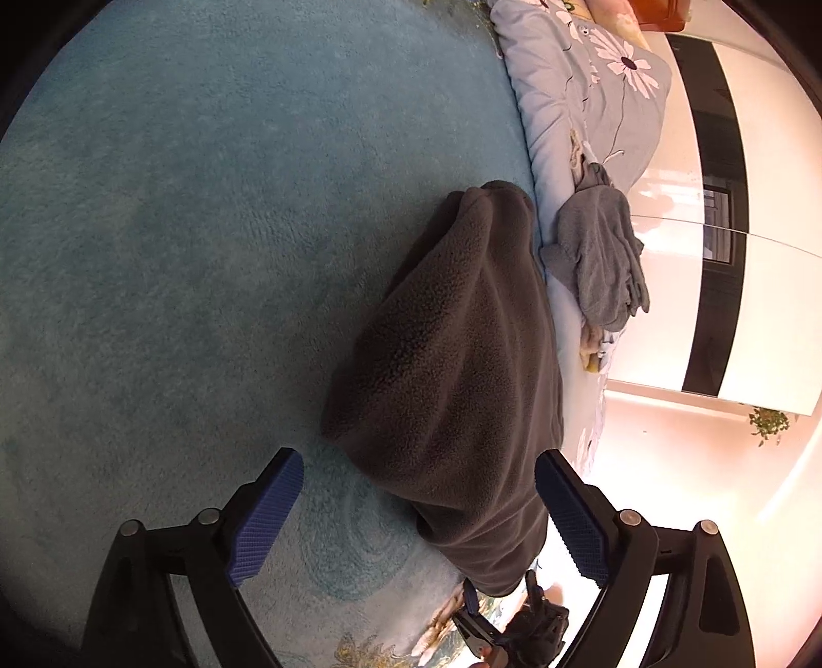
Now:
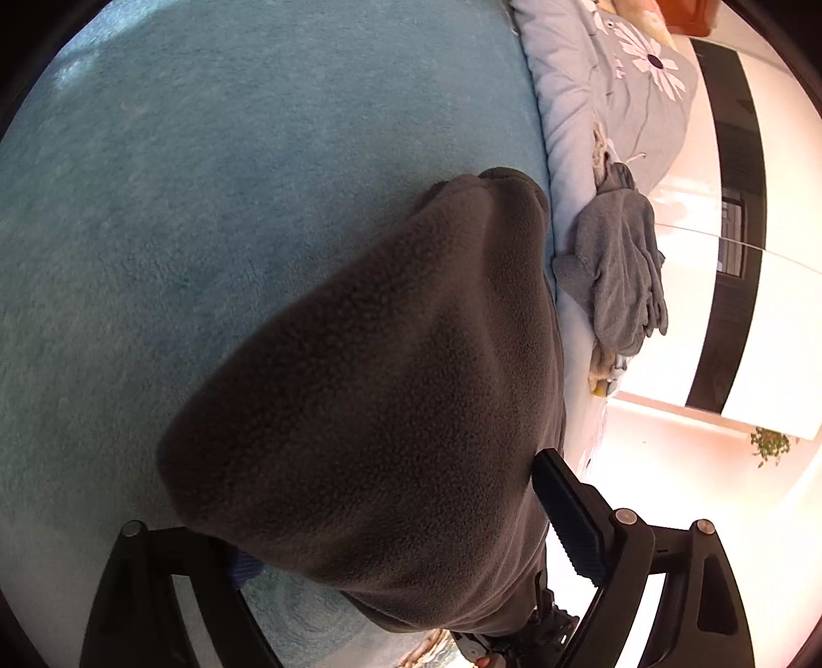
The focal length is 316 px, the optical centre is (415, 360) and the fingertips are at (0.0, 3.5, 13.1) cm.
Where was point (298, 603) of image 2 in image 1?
[360, 517]
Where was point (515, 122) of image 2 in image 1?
[503, 136]
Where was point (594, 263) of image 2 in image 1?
[574, 249]
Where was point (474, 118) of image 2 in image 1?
[473, 138]
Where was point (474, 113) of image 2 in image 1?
[472, 134]
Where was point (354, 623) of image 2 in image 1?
[398, 554]
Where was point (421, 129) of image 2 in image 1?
[437, 151]
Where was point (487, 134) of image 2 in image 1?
[482, 150]
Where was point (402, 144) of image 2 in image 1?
[426, 163]
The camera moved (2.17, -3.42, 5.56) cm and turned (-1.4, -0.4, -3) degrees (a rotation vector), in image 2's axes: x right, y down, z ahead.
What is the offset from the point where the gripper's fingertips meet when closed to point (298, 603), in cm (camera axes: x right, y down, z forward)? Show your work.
In image 1: (360, 517)
Lens distortion: too large to triangulate
Depth by eye ≈ 11.5 cm
Right of the camera ≈ -5.9 cm
Down from the camera ≈ 12.2 cm
From the fingertips = (right, down, depth) − fingertips = (-5.9, 12.2, 11.5) − (0.0, 3.5, 13.1) = (-5.9, 8.7, -1.6) cm
Between the fingers? no
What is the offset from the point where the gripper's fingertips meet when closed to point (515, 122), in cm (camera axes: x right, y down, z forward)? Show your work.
In image 1: (503, 136)
Lens distortion: too large to triangulate
Depth by eye ≈ 20.3 cm
Right of the camera ≈ 8.4 cm
Down from the camera ≈ -20.3 cm
From the fingertips = (right, down, depth) − fingertips = (8.4, -20.3, 20.3) − (0.0, 3.5, 13.1) = (8.4, -23.8, 7.2) cm
Between the fingers? no
